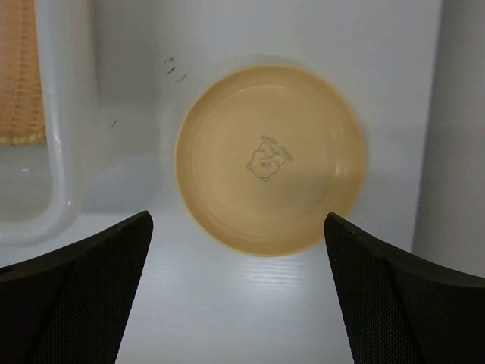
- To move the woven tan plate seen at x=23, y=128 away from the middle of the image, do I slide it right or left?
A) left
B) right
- A
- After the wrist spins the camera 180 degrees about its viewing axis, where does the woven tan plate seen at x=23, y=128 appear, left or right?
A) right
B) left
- A
